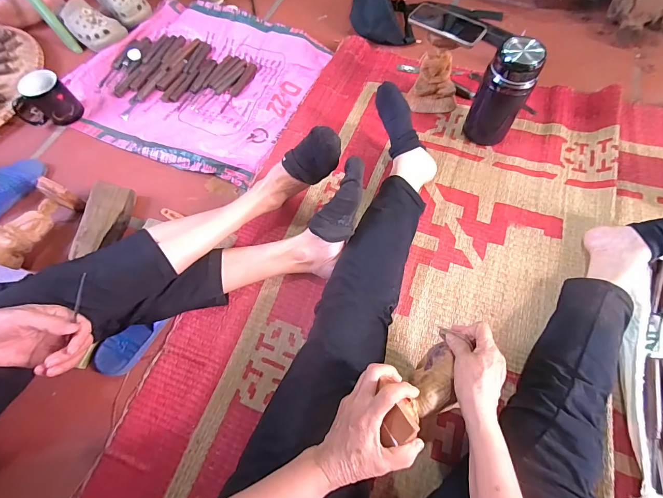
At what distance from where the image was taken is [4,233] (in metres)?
0.644

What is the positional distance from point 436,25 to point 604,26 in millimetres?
469

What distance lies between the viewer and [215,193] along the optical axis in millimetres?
738

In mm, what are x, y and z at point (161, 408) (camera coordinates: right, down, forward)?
(-272, 254, 572)

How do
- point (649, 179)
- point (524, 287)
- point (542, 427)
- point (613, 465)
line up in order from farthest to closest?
point (649, 179), point (524, 287), point (613, 465), point (542, 427)

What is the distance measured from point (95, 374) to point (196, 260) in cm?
25.2

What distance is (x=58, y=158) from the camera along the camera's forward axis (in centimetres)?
78.7

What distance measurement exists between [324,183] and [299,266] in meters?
0.201

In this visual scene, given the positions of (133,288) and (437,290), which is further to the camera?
(437,290)

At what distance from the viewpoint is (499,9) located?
0.891 m

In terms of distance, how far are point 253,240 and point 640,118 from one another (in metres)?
0.909

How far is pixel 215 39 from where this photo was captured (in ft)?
2.956

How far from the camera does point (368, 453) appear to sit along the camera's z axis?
15.38 inches

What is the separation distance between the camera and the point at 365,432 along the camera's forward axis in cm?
39.3

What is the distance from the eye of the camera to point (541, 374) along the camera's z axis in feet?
1.612

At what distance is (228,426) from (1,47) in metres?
1.161

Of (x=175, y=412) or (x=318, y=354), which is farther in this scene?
(x=175, y=412)

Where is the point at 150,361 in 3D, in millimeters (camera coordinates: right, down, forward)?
(-305, 190, 602)

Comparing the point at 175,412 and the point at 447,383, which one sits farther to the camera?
the point at 175,412

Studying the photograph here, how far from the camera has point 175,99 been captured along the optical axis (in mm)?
841

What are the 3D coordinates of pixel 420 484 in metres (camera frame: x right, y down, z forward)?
(0.132, 0.343, 0.511)

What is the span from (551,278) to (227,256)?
1.948 ft

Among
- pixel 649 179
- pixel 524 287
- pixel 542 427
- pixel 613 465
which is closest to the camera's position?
pixel 542 427
